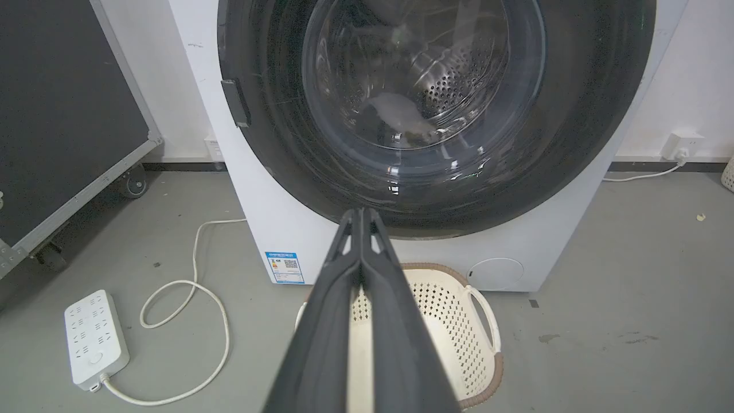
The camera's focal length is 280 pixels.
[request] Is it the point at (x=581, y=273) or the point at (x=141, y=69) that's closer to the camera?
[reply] Going with the point at (x=581, y=273).
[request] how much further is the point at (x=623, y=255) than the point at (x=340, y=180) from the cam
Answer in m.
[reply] The point at (x=623, y=255) is farther by 0.278 metres.
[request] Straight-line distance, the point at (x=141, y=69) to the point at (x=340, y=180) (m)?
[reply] Straight line: 0.988 metres.
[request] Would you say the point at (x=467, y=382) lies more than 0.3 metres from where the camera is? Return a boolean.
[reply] true
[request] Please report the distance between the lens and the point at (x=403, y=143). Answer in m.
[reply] Approximately 0.463 metres.
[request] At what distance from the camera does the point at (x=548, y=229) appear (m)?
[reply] The point at (x=548, y=229) sits about 0.498 metres away.
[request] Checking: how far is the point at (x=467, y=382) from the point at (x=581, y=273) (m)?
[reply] Roughly 0.442 metres.
